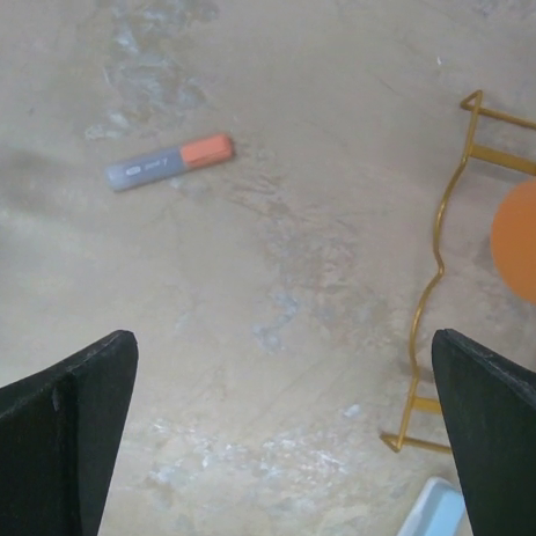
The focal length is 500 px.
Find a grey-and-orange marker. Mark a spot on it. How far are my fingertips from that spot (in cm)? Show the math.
Where the fingertips would meet: at (284, 337), depth ≈ 15.0 cm
Grey-and-orange marker: at (162, 164), depth ≈ 45.7 cm
Ahead = object depth - fingertip depth = 45.7 - 15.0 = 30.7 cm
Right of the fingertips ≈ -11.4 cm
Down from the fingertips ≈ -12.5 cm
Total distance = √(ahead² + right² + down²) = √(30.7² + (-11.4)² + (-12.5)²) = 35.1 cm
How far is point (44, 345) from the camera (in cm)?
46.7
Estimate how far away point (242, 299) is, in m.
0.48
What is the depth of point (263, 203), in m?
0.48
